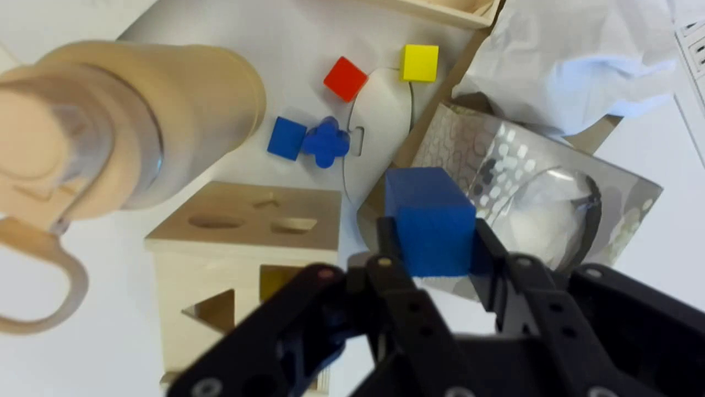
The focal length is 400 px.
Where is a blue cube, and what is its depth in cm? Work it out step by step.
Position in the image: (287, 139)
Edge pixels: (280, 156), (293, 121)
Size in the image = sqrt((293 - 280)**2 + (156 - 121)**2) = 37 px
Physical size ~ 3.6 cm
Distance = focal length * physical size / size in the image = 400 * 3.6 / 37 = 38.9 cm
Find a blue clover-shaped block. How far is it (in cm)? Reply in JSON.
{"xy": [326, 141], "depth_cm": 36.9}
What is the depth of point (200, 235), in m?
0.30
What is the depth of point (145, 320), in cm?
47.2
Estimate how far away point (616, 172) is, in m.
0.26
